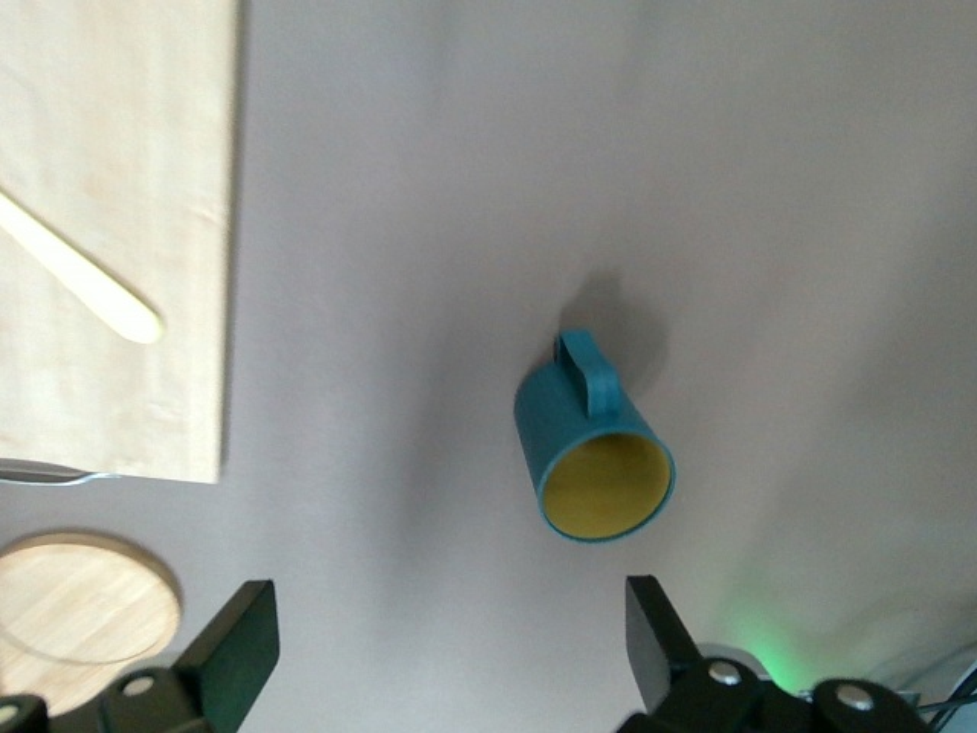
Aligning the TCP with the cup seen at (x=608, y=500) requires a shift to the right.
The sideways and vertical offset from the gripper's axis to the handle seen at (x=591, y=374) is 6.6 centimeters right and 3.8 centimeters up.
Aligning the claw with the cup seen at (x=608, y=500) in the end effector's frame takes 8.3 centimeters right and 4.3 centimeters down.
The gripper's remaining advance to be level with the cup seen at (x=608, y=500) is 19.2 centimeters.
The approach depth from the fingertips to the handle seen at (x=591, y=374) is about 15.9 centimeters.
